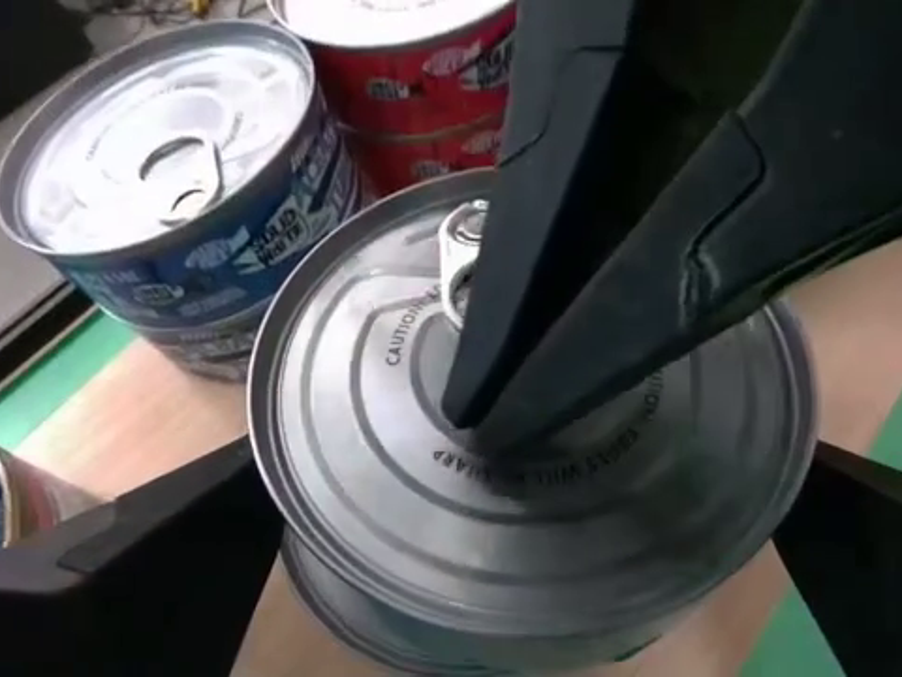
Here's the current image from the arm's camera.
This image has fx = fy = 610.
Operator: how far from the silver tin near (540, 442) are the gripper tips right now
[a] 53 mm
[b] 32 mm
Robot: b
